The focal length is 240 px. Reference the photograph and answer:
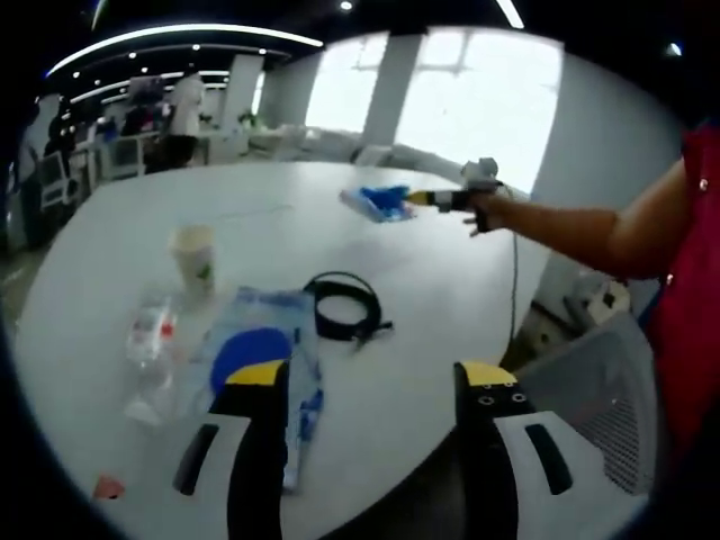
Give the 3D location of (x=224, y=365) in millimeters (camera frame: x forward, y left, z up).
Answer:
(180, 136, -95)

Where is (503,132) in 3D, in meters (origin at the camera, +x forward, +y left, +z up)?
(1.800, -1.305, 1.282)

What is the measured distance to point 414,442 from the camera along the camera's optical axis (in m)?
0.175

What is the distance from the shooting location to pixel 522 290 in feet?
1.591

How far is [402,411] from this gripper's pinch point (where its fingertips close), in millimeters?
130

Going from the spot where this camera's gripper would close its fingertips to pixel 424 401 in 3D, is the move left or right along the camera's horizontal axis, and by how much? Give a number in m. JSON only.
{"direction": "right", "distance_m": 0.061}

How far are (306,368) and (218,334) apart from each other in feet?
0.330

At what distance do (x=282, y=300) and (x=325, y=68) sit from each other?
482.1 centimetres

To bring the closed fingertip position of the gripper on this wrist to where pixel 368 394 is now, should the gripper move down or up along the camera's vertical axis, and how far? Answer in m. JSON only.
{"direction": "down", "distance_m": 0.080}

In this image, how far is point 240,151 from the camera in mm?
2523

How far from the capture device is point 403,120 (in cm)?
260.0

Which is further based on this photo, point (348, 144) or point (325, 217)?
point (348, 144)

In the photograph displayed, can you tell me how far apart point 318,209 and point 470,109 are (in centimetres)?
234.1

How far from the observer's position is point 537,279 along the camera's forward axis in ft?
1.873

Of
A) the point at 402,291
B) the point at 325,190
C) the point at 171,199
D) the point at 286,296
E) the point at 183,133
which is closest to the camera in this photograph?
the point at 286,296

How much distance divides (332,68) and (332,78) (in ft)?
0.778

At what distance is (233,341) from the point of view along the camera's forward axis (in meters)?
0.205

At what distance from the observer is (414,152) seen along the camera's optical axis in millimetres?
2598

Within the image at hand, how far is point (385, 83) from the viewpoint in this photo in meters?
2.578

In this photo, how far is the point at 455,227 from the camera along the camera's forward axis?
0.752 m

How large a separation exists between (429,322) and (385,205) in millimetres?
212

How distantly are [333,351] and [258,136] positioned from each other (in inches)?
131.79

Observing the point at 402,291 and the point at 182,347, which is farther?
the point at 402,291

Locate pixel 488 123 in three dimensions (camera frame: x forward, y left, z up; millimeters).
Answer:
(1877, -1199, 1412)

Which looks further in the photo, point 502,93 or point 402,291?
point 502,93

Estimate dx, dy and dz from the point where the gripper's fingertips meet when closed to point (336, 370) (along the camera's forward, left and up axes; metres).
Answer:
(0.107, 0.031, -0.061)

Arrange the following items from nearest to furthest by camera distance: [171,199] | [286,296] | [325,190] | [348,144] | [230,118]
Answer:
[286,296], [171,199], [325,190], [348,144], [230,118]
